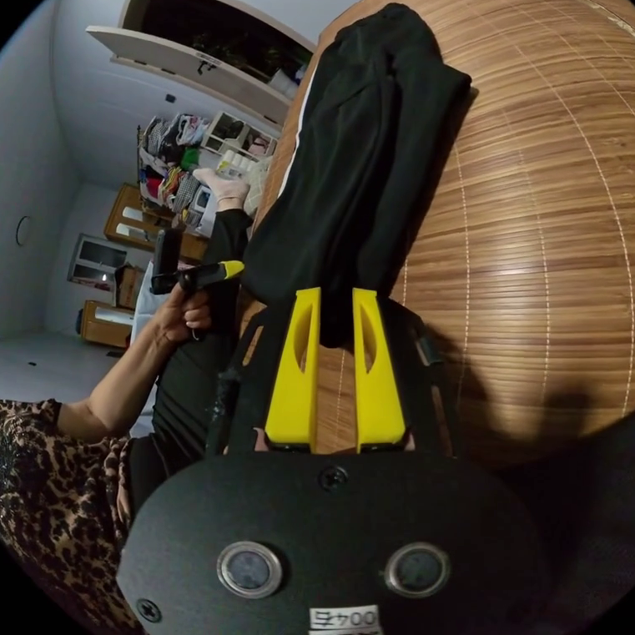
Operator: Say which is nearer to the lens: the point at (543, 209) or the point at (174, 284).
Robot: point at (543, 209)
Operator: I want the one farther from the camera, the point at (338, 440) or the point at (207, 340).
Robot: point at (207, 340)
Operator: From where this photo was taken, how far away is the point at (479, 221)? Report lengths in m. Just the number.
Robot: 0.144
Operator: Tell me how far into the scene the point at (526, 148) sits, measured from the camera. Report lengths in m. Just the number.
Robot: 0.107
